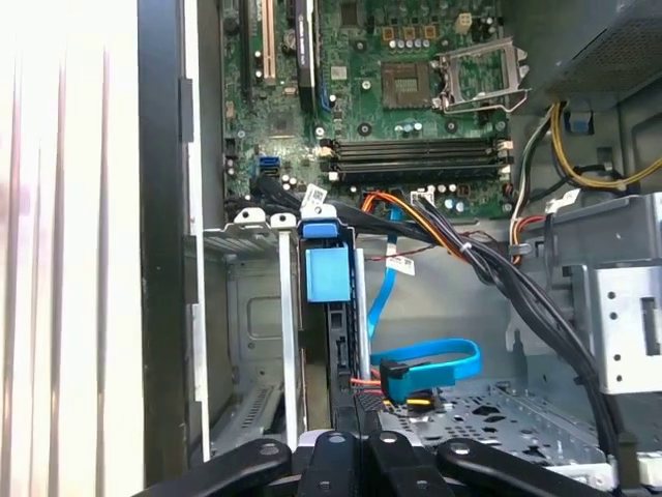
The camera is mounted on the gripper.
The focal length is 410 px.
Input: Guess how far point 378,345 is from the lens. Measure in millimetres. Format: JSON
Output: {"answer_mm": 363}
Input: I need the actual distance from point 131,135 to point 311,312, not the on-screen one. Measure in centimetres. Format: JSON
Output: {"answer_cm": 27.2}
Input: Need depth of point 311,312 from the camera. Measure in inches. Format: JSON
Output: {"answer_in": 8.3}
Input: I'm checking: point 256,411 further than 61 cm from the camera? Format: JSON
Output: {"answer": false}
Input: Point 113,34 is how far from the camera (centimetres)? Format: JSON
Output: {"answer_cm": 37.8}
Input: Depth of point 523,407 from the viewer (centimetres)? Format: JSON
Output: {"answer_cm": 30.2}
